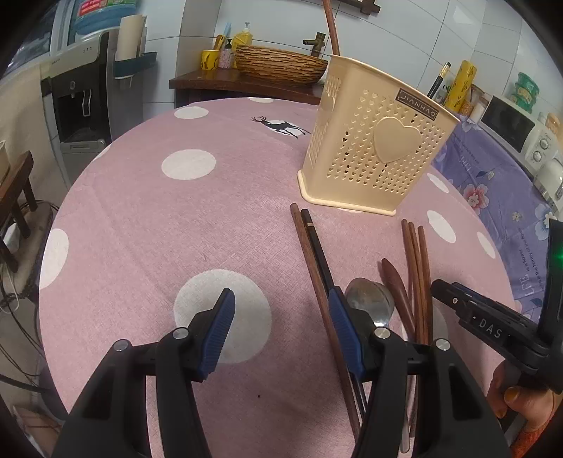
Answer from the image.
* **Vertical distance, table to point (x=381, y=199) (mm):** 21
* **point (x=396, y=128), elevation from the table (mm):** 110
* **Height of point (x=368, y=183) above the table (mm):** 38
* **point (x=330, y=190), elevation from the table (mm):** 20
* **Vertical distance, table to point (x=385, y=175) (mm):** 55
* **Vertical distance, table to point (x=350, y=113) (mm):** 108
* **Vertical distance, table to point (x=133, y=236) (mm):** 0
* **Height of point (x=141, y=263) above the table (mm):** 0
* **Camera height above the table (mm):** 146
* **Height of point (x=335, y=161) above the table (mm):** 55
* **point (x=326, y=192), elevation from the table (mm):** 15
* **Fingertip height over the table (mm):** 27
